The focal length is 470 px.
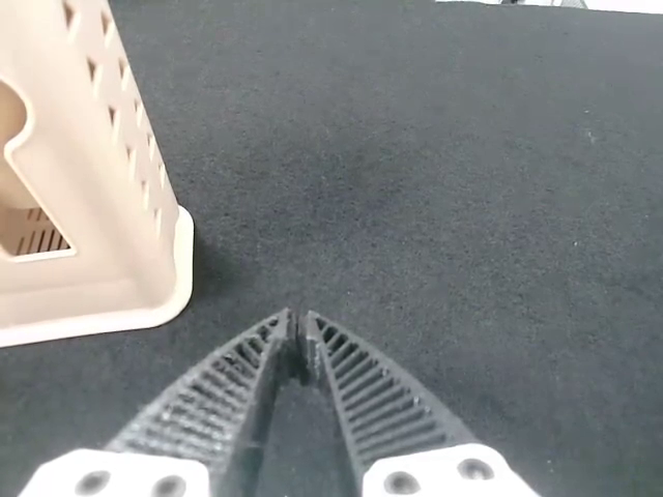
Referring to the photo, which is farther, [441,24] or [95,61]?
[441,24]

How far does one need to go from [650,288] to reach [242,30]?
307 mm

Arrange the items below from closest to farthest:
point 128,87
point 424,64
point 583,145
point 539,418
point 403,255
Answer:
1. point 128,87
2. point 539,418
3. point 403,255
4. point 583,145
5. point 424,64

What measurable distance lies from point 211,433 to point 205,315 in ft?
0.415

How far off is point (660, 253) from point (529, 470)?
0.426ft

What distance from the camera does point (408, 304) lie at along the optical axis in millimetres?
211

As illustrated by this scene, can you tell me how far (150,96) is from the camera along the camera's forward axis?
306mm

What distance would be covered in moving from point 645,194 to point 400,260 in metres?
0.140

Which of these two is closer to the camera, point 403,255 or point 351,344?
point 351,344

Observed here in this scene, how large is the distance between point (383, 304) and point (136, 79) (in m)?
0.231

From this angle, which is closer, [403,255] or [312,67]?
[403,255]

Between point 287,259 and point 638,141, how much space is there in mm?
217

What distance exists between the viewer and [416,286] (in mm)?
216

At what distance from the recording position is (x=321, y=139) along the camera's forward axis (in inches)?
10.98

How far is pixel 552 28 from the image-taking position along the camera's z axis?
0.344m

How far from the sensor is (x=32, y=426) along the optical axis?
183mm

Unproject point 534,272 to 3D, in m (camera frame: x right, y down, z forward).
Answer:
(0.097, 0.014, 0.220)

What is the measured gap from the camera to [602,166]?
26.2 centimetres

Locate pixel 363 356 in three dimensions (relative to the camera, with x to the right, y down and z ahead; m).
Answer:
(0.009, 0.027, 0.112)

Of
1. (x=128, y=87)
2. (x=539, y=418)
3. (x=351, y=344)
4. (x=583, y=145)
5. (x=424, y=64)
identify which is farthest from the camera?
(x=424, y=64)

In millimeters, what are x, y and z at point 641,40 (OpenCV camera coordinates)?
(225, -144, 334)

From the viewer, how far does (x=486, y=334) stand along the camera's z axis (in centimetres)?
20.2

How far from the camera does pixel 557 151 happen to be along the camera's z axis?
26.9 centimetres
